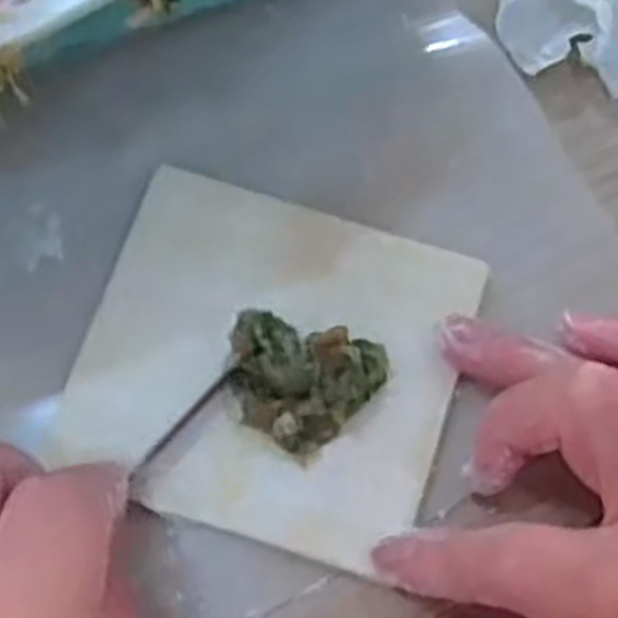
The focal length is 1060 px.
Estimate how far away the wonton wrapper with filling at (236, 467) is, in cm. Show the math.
Edge pixels: (89, 322), (443, 432)
Physical span ≈ 10.1 cm
Span in the image = √((443 − 89)² + (432 − 322)²) = 371 px
Depth = focal length × physical span ÷ span in the image = 1060 × 10.1 ÷ 371 = 28.9 cm
